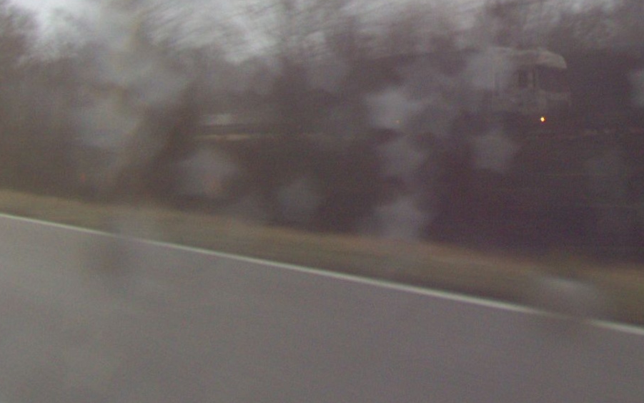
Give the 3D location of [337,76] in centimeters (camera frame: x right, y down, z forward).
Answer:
(38, -286, 1677)

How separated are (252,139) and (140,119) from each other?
6.10 m

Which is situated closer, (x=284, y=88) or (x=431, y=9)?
(x=431, y=9)

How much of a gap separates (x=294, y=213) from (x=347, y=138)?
196 centimetres

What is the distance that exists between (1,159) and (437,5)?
72.8 feet

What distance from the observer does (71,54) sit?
110ft

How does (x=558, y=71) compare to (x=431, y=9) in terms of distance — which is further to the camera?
(x=431, y=9)

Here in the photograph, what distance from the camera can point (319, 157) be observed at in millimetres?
15048

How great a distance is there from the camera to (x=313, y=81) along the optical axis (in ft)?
51.0

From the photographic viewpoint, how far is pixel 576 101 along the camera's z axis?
10.2 m

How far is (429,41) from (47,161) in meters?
16.5

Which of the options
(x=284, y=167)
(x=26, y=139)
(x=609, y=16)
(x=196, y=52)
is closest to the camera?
(x=609, y=16)

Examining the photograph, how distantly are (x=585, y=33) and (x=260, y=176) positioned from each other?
25.6 feet

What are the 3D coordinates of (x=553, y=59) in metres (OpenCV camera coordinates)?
(3.81, -2.26, 11.22)

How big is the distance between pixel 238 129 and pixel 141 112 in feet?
19.4

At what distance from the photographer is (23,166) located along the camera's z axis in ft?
92.1

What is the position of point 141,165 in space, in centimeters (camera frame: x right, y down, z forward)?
(-464, -96, 1980)

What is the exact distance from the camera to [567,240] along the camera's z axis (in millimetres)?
10460

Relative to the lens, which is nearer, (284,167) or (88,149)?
(284,167)

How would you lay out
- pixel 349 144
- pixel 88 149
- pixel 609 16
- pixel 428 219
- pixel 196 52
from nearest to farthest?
pixel 609 16 → pixel 428 219 → pixel 349 144 → pixel 196 52 → pixel 88 149

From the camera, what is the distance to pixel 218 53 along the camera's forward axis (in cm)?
1924

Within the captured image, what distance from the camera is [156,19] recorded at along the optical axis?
66.8 feet

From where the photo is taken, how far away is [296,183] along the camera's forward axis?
603 inches
